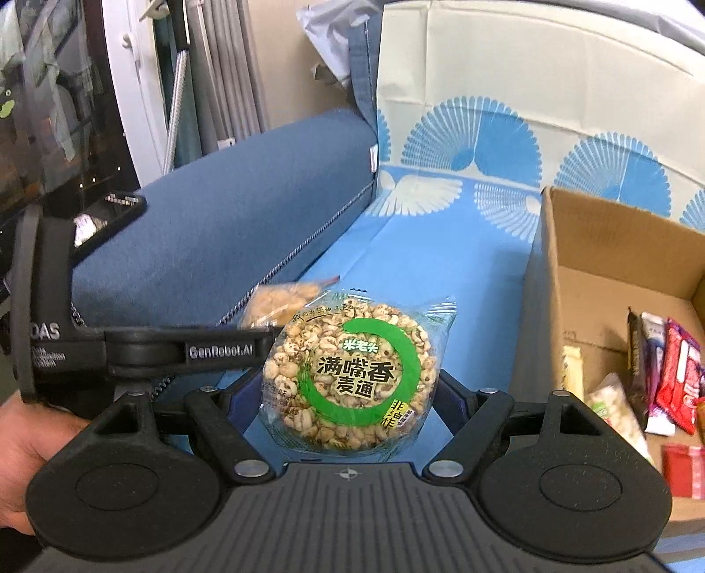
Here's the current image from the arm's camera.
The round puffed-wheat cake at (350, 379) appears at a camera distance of 0.12 m.
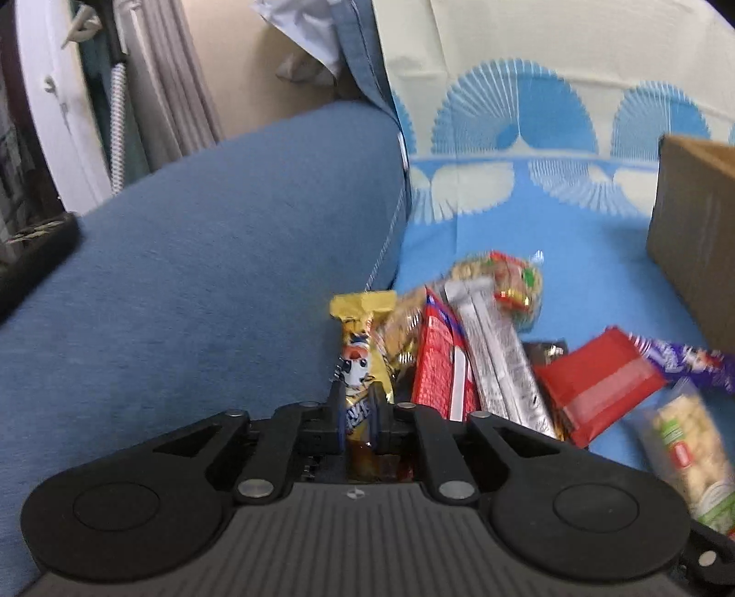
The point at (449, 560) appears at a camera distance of 0.04 m.
